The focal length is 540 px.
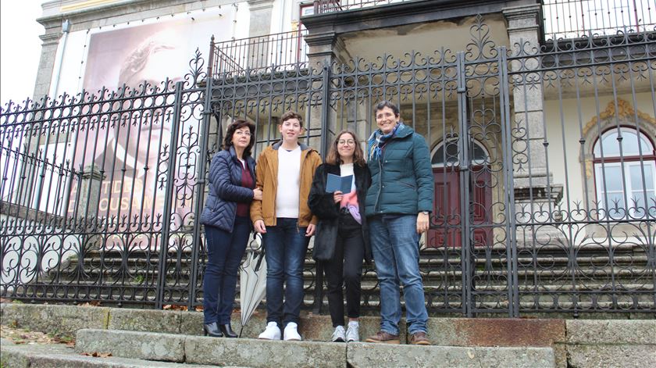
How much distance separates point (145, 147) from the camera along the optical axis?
14.3 m

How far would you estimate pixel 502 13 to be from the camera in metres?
9.51

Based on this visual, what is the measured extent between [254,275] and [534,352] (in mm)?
2350

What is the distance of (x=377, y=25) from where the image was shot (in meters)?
10.4

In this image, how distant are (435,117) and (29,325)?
9.05m

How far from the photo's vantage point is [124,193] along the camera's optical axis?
14141 millimetres

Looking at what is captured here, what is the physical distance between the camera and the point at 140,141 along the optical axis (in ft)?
47.2

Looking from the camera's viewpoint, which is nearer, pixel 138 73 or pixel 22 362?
pixel 22 362

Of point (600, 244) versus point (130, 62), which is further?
point (130, 62)

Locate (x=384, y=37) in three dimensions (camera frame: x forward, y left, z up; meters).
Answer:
(10.77, -1.12, 2.89)

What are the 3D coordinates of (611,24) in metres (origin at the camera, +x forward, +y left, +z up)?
(11.27, -5.89, 3.30)

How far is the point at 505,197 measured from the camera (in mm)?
5051

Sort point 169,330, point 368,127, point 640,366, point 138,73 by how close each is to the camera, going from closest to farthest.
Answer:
point 640,366 → point 169,330 → point 368,127 → point 138,73

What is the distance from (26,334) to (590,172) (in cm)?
1043

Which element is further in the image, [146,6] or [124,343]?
[146,6]

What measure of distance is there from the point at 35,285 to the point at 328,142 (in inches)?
149

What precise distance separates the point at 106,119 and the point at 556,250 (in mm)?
5540

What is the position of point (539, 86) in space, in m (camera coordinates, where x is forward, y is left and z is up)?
(8.85, -3.44, 1.59)

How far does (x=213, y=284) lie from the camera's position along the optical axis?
4496mm

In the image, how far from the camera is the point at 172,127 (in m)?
6.18

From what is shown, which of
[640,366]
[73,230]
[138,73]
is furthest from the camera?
[138,73]

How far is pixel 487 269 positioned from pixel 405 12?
6560mm

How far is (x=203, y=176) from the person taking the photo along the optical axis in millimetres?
5863
